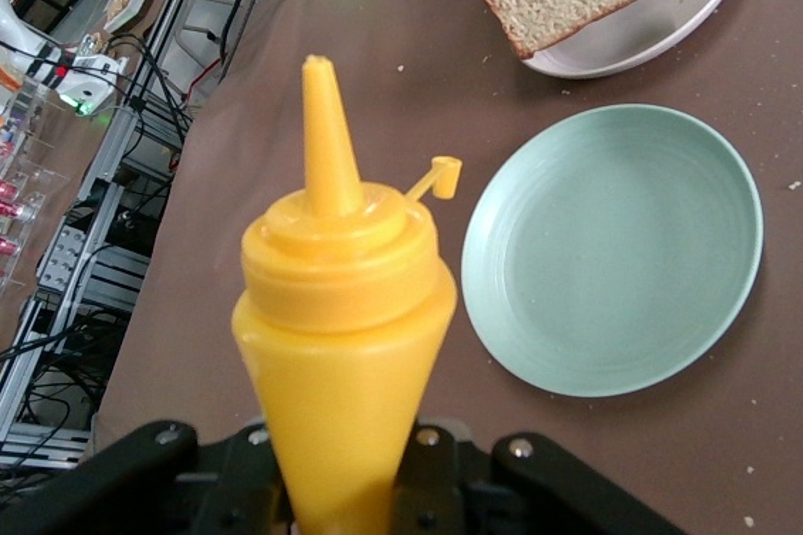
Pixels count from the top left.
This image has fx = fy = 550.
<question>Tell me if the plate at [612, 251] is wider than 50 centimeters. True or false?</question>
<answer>False</answer>
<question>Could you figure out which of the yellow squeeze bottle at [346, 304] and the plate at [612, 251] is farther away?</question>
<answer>The plate, it's more distant.</answer>
